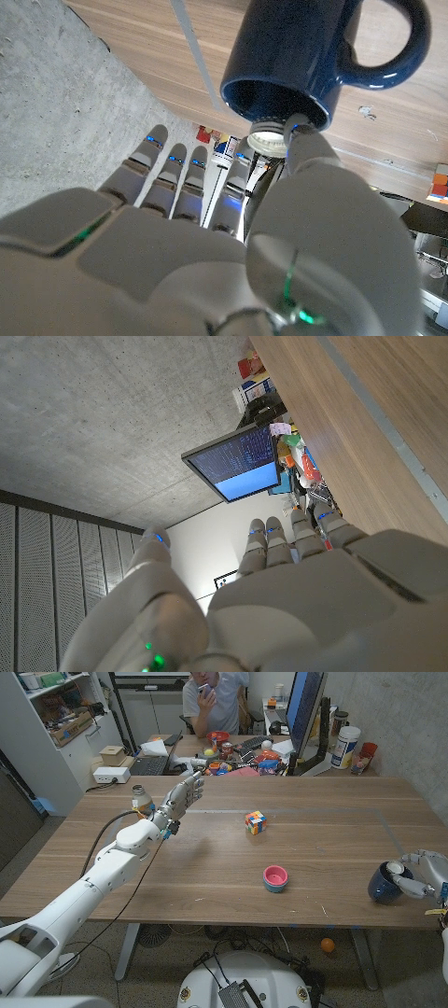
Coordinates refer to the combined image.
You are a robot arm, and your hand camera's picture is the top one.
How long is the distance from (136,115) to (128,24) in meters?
0.315

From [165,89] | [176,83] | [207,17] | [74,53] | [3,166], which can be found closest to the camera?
[207,17]

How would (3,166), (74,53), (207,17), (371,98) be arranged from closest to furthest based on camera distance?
1. (207,17)
2. (371,98)
3. (3,166)
4. (74,53)

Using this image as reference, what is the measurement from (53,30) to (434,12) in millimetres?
477

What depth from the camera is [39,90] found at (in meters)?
0.344

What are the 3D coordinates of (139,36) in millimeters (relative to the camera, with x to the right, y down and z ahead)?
(-139, -200, 347)

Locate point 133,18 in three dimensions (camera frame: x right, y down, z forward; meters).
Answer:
(-0.130, -0.200, 0.305)

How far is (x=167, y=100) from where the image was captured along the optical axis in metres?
0.661

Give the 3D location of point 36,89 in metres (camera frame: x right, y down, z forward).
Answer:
(-0.303, -0.117, 0.340)

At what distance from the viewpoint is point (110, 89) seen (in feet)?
1.609

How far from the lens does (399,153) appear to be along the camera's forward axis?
1.317ft

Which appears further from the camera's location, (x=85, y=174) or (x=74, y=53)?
(x=85, y=174)

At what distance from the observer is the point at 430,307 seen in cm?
186.8

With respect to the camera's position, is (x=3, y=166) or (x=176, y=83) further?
(x=176, y=83)

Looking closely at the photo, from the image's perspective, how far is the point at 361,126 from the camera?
35.9 cm

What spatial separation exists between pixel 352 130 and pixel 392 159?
146 millimetres

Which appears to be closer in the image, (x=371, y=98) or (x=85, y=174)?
(x=371, y=98)

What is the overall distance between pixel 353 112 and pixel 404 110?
0.204 feet

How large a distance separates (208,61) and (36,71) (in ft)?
0.893

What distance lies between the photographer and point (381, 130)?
343mm

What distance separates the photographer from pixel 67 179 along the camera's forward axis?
448 millimetres

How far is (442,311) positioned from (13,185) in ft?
9.326

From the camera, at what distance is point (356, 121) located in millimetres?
349
